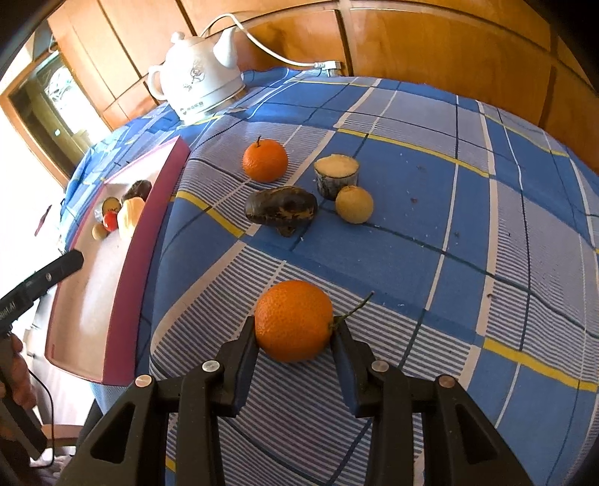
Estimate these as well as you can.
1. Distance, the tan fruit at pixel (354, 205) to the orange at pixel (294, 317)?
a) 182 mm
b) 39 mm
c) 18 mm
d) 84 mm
d) 84 mm
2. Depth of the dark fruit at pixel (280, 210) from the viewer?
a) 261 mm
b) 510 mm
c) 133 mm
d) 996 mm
c) 133 mm
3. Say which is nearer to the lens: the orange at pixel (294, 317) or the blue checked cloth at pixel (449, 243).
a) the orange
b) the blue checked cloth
a) the orange
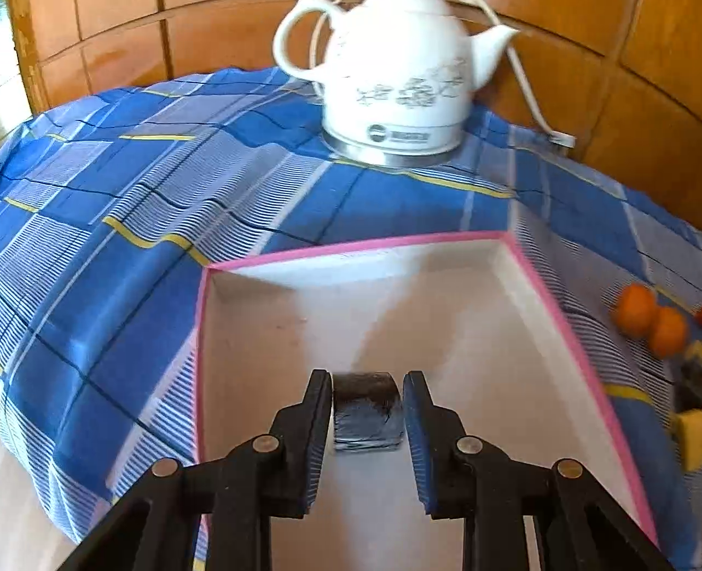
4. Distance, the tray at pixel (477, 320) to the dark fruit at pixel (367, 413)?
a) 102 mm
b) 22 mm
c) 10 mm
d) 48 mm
a) 102 mm
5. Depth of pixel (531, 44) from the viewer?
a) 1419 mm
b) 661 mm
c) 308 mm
c) 308 mm
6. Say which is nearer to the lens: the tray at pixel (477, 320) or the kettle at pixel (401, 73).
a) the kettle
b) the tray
b) the tray
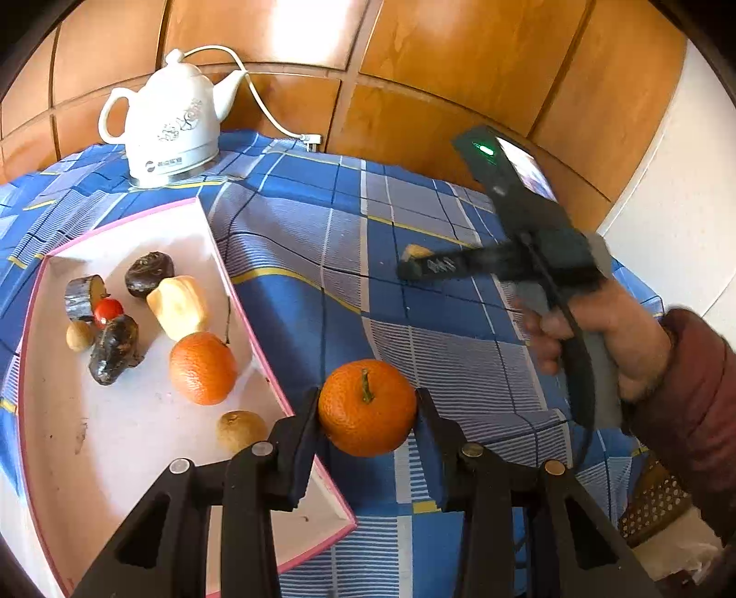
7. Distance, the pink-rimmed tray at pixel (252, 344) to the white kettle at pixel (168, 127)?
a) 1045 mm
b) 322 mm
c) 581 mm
b) 322 mm
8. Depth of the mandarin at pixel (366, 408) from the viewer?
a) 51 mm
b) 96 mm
b) 96 mm
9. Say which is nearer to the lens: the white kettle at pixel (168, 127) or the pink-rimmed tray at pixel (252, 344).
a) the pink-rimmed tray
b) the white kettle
a) the pink-rimmed tray
